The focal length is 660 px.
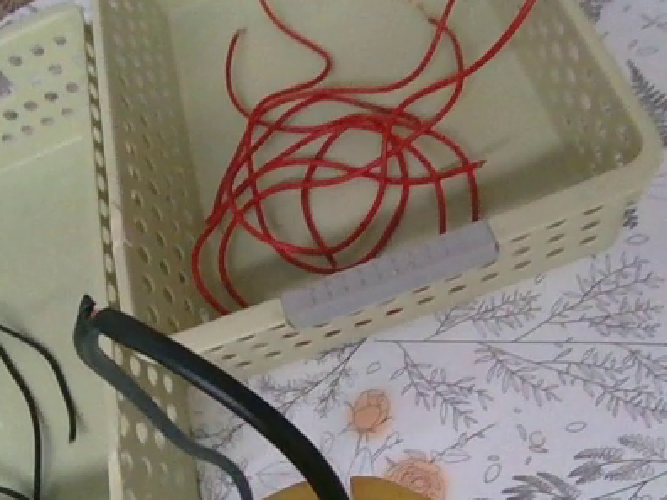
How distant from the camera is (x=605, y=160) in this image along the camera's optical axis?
0.889ft

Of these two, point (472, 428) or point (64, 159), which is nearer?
point (472, 428)

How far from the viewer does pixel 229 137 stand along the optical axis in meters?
0.386

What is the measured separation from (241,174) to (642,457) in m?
0.242

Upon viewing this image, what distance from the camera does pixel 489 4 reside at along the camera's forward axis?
0.359m

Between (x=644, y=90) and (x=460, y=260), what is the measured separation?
0.168 meters

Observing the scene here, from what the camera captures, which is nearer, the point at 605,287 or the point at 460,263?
the point at 460,263

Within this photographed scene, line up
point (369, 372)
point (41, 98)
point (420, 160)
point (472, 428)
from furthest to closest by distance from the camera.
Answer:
point (41, 98) > point (420, 160) > point (369, 372) > point (472, 428)

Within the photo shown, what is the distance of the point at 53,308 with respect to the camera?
373 millimetres

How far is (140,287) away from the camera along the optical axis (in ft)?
0.891

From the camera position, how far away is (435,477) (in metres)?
0.278

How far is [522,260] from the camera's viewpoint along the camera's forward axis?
10.93 inches

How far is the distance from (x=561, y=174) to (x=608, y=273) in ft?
0.176

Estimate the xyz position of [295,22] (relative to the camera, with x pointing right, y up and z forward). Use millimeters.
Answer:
(-23, 140, 408)

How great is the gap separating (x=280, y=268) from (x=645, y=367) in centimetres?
17.5

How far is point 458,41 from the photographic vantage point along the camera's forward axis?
352mm

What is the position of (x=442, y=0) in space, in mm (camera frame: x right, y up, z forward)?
(62, 143, 381)

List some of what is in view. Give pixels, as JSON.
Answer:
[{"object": "dark cable", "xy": [213, 379]}]
